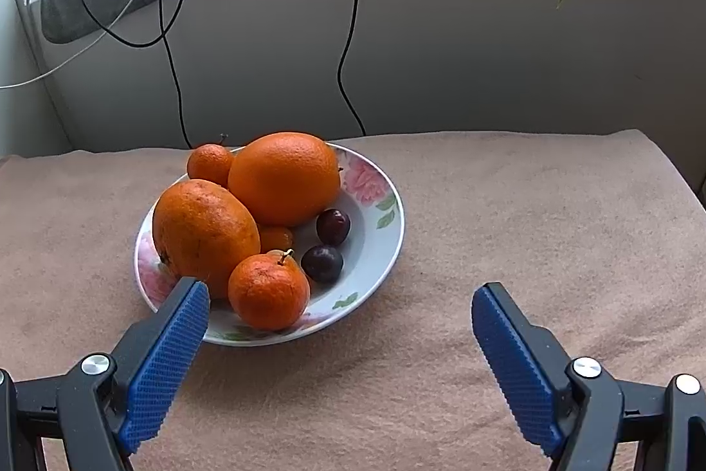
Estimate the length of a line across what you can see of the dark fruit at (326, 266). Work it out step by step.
Actual size: about 2.4 cm
Edges: (309, 249), (338, 278)
Size in pixels = sqrt((338 - 309)^2 + (278 - 249)^2) = 41 px
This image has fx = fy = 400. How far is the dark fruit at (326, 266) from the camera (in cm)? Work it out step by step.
Distance from the camera = focal length * actual size / size in pixels = 400 * 2.4 / 41 = 23.4 cm
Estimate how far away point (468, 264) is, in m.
0.243
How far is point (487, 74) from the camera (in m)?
0.455
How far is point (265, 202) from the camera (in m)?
0.245
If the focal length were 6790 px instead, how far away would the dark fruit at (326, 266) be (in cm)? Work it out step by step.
Distance from the camera = focal length * actual size / size in pixels = 6790 * 2.4 / 41 = 397.5 cm
